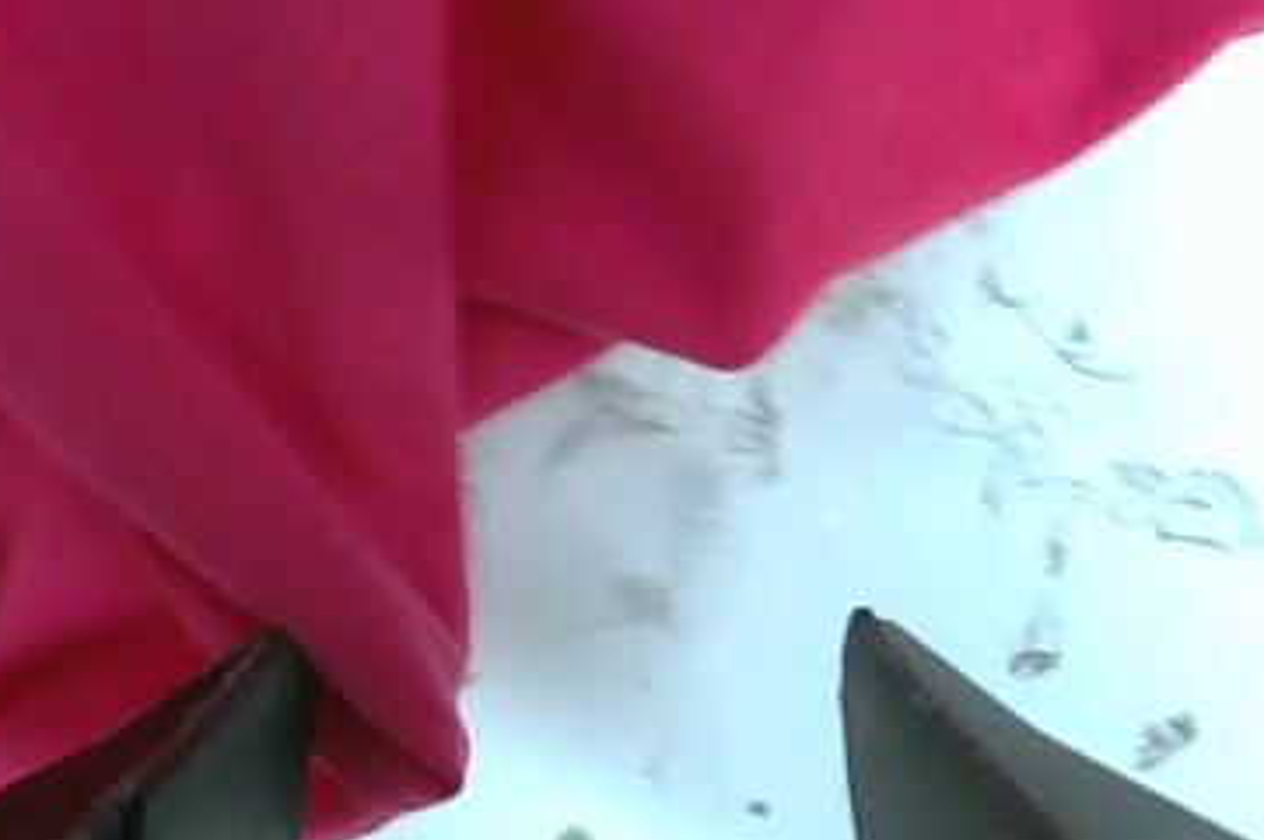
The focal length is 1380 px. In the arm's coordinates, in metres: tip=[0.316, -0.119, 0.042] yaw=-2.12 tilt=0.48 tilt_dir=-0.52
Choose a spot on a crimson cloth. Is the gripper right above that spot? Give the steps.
Crimson cloth: pixel (64, 92)
Spot straight below the gripper: (578, 530)
Offset right in the image ≈ -0.049 m
Offset up in the image ≈ 0.058 m
Image right, in the arm's axes = (cos(yaw), sin(yaw)) = (cos(-2.12), sin(-2.12)) = (-0.522, -0.853)
Image up, in the arm's axes = (-sin(yaw), cos(yaw)) = (0.853, -0.522)
Move = offset right · image right + offset up · image up = -0.049 · (-0.522, -0.853) + 0.058 · (0.853, -0.522) = (0.075, 0.012) m
Target = tip + move = (0.316, -0.119) + (0.075, 0.012) = (0.391, -0.107) m
Length of the move = √(0.075² + 0.012²) = 0.076 m
Lined up (within 0.02 m)? 0.076 ≥ 0.02, so no
